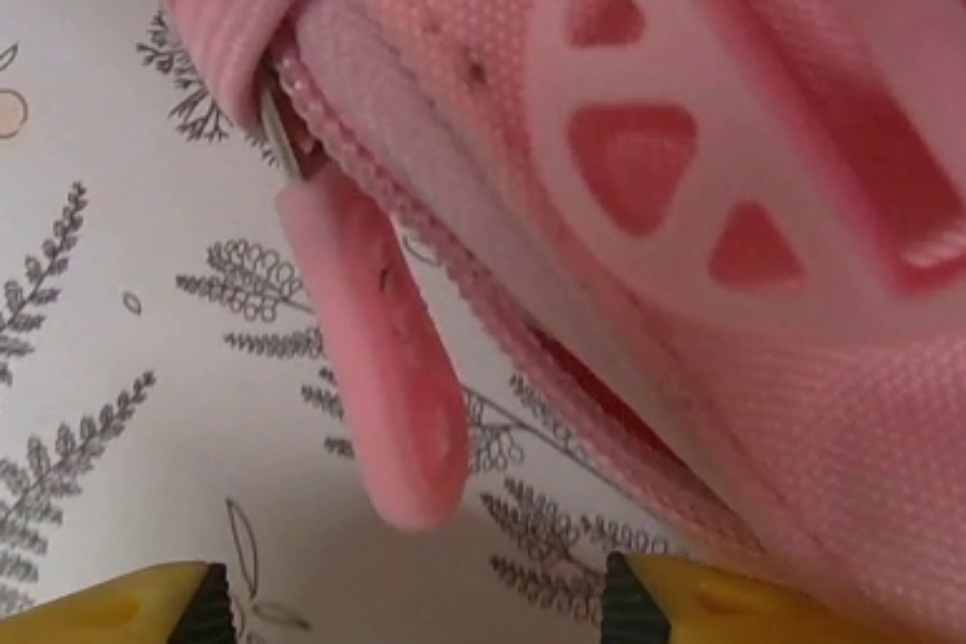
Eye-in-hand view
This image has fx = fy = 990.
### Which thirds line would the pink buckle have to cross the centre of the frame to reach: right or left?
left

### Is the strip of image to the left of the pink buckle narrower than the strip to its right?
no

